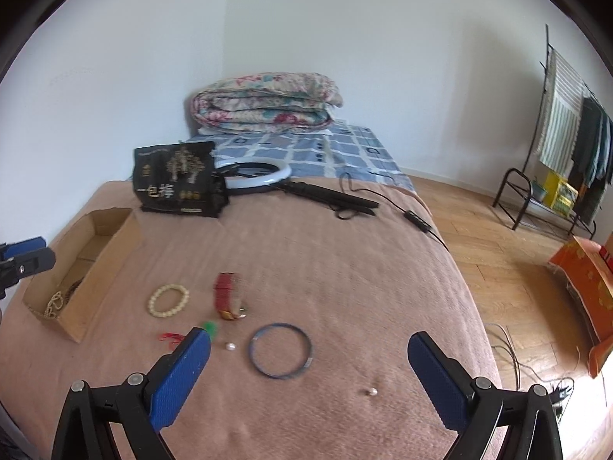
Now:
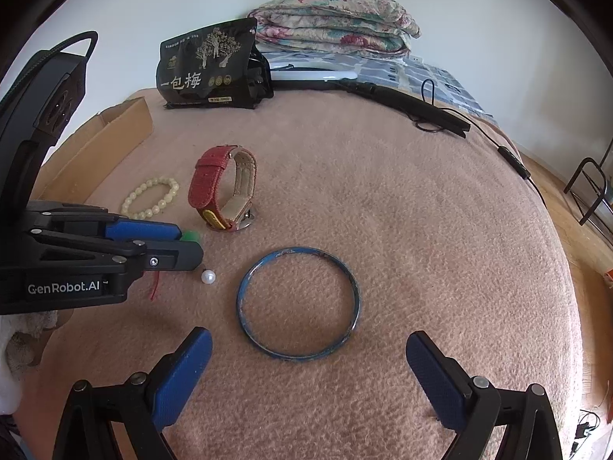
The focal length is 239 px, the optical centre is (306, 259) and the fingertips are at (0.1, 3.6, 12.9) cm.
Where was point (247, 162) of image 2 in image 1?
[237, 278]
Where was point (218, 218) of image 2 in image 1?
[231, 314]
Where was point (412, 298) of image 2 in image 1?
[338, 338]
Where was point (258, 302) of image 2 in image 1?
[261, 355]
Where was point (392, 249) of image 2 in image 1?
[324, 315]
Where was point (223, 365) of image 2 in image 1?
[250, 388]
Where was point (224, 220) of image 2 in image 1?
[233, 315]
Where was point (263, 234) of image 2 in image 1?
[254, 319]
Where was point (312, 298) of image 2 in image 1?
[288, 347]
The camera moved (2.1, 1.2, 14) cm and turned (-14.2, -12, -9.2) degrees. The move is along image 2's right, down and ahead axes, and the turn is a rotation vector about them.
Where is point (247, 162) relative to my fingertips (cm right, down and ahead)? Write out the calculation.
Match in image 1: (237, 278)
Lens distortion: too large to triangulate
Depth ≈ 16.4 cm
Right of the camera ≈ -4.4 cm
Down from the camera ≈ -7.3 cm
From the fingertips = (right, down, depth) - fingertips = (-4.4, -7.3, 16.4) - (0.1, 3.6, 12.9) = (-4.5, -10.9, 3.5) cm
Is that point where the fingertips would close? no
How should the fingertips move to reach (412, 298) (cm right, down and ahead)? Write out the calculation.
Match in image 1: (338, 338)
Lens distortion: too large to triangulate
Depth ≈ 13.4 cm
Right of the camera ≈ 6.4 cm
Down from the camera ≈ 2.3 cm
From the fingertips = (right, down, depth) - fingertips = (6.4, 2.3, 13.4) - (0.1, 3.6, 12.9) = (6.3, -1.3, 0.5) cm
Is that point where the fingertips would close? no
